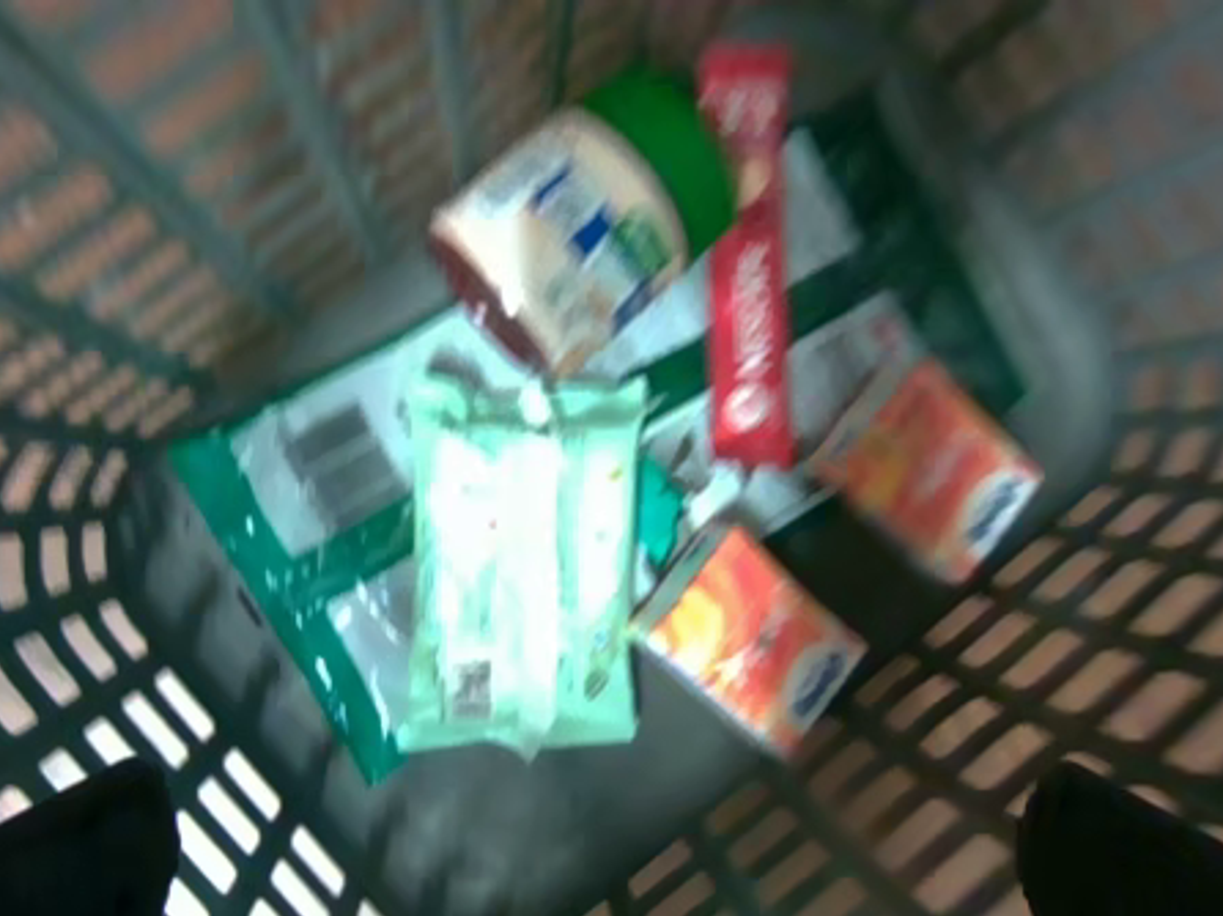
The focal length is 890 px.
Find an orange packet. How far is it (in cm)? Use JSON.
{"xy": [739, 632], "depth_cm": 31.2}
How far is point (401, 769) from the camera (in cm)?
33.4
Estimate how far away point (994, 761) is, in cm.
26.9
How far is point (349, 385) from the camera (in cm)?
31.3
